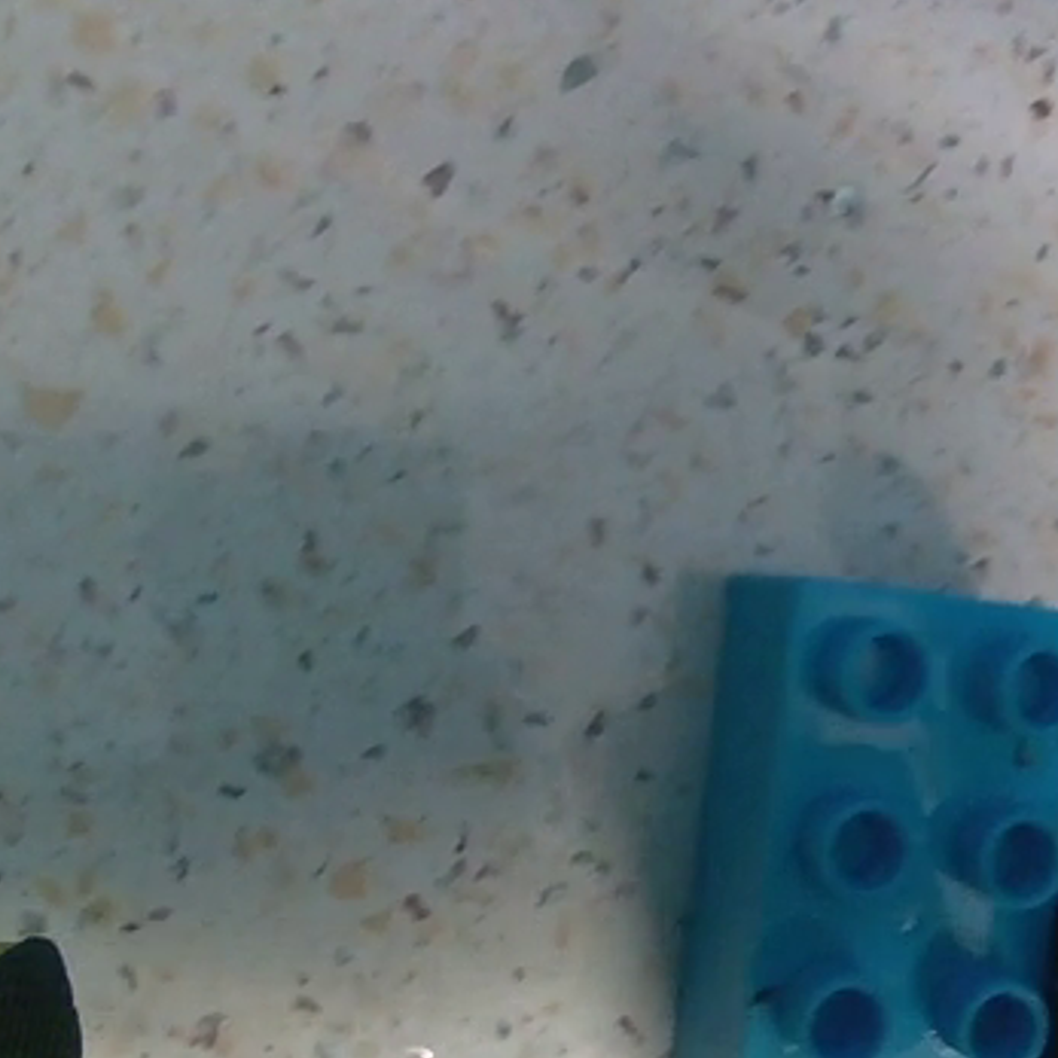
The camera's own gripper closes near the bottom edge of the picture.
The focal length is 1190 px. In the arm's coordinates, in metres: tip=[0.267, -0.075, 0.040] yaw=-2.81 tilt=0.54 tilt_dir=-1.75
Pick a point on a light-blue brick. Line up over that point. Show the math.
Light-blue brick: at (861, 913)
Spot straight below the gripper: (548, 902)
Gap right in the picture ≈ 0.025 m
Gap up in the picture ≈ 0.003 m
Picture right, in the arm's axes = (cos(yaw), sin(yaw)) = (cos(-2.81), sin(-2.81)) = (-0.946, -0.326)
Picture up, in the arm's axes = (-sin(yaw), cos(yaw)) = (0.326, -0.946)
Move = gap right * picture right + gap up * picture up = 0.025 * (-0.946, -0.326) + 0.003 * (0.326, -0.946) = (-0.023, -0.011) m
New position = tip + move = (0.267, -0.075) + (-0.023, -0.011) = (0.244, -0.086) m
Length of the move = sqrt((-0.023)^2 + (-0.011)^2) = 0.025 m
Lined up before the move (within 0.02 m)? 0.025 >= 0.02, so no
